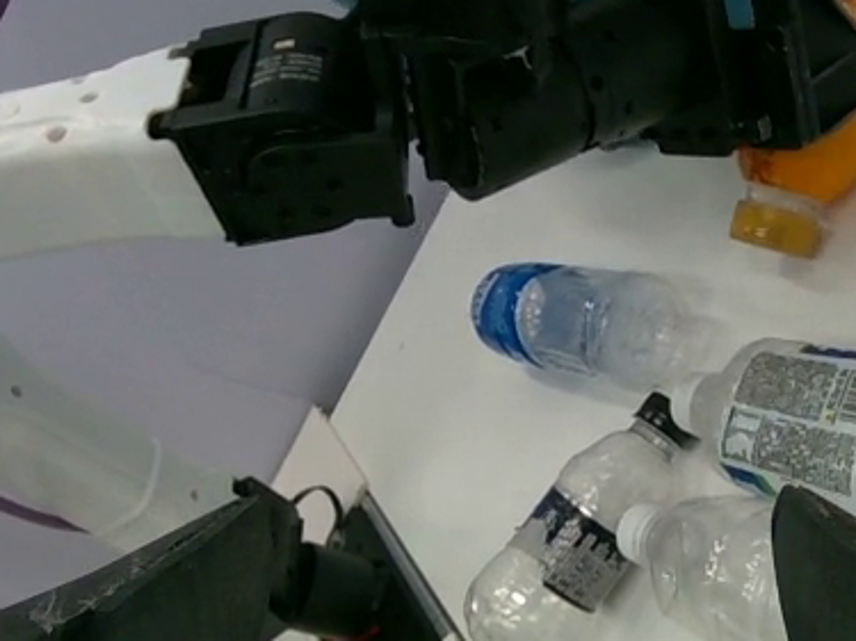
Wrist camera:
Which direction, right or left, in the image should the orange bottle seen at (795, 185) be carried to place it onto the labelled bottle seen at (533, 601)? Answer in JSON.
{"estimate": "left"}

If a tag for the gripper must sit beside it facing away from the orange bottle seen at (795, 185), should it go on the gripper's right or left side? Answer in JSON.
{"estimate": "left"}

